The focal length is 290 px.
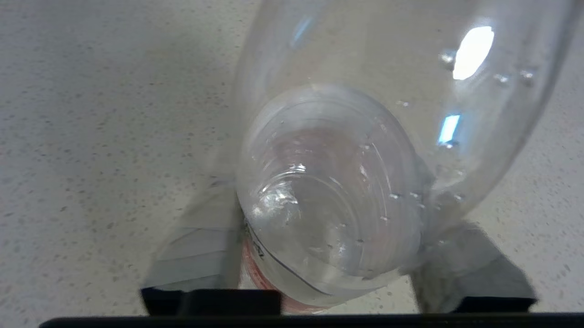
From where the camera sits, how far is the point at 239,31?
25.3 cm
